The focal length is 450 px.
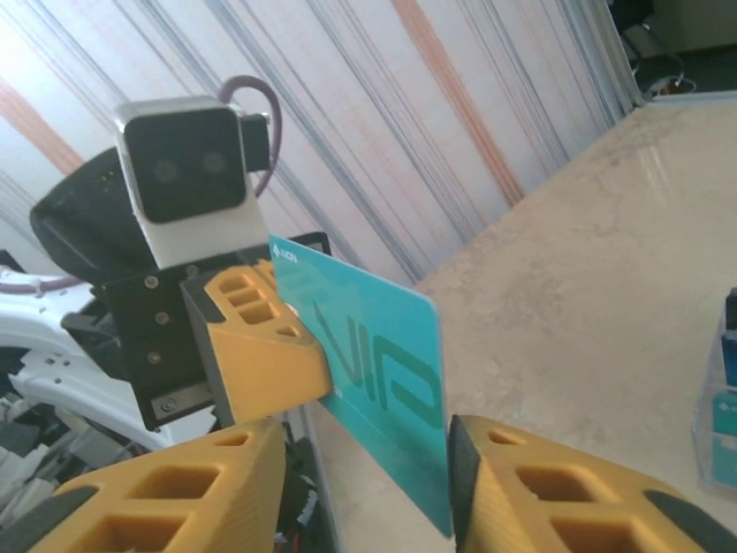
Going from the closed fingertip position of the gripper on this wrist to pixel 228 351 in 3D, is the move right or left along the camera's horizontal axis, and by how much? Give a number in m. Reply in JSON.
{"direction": "left", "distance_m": 0.042}

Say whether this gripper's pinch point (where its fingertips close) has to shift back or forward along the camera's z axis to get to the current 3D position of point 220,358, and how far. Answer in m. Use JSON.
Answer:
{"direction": "forward", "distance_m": 0.044}

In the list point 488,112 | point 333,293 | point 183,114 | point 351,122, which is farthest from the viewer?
point 488,112

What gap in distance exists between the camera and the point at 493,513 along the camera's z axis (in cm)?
6.5

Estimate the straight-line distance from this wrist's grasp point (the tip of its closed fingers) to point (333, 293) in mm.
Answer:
34

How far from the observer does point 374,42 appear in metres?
0.674

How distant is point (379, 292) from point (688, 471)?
1.131 ft

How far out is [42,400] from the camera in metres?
0.437

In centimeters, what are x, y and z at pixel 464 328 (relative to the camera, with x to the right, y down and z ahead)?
(12.7, 7.1, 58.3)

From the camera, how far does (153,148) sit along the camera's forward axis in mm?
166

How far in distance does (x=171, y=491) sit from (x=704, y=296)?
47.8 cm

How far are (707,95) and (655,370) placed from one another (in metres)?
0.495

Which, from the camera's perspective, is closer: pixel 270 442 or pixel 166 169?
pixel 270 442

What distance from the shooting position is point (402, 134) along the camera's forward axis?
0.729 metres

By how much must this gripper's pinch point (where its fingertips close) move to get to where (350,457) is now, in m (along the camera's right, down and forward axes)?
(-0.018, 0.182, 0.436)

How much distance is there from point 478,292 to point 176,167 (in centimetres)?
51.1

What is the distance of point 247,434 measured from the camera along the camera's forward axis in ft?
0.268

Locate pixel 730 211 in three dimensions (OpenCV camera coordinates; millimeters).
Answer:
(378, -64, 466)

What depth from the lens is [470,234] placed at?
0.810 m

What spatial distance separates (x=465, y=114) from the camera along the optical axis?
0.743 m

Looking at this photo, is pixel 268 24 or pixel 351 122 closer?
pixel 268 24

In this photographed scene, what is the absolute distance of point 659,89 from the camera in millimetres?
2389

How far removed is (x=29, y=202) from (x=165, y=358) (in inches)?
24.37

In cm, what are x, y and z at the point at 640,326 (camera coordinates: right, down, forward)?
(26.0, 5.0, 42.6)

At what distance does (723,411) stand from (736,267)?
7.51 inches

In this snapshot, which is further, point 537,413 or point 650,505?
point 537,413

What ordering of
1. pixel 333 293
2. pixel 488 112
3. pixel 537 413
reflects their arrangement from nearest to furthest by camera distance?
1. pixel 333 293
2. pixel 537 413
3. pixel 488 112
